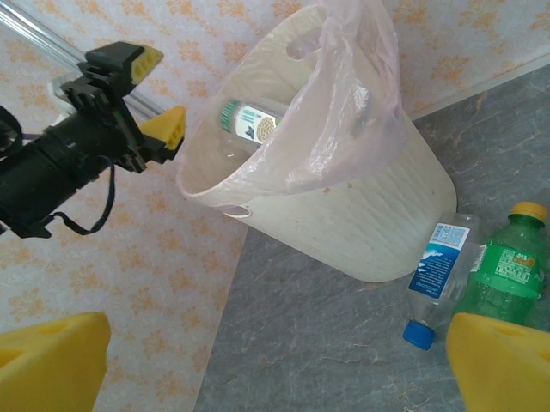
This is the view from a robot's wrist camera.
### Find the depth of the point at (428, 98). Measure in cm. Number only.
60.3

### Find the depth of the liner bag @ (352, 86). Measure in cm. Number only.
27.1

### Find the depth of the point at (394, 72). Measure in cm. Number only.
32.6

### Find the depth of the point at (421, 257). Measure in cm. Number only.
43.9

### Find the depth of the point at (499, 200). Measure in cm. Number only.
41.9

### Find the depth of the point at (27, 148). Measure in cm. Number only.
27.5

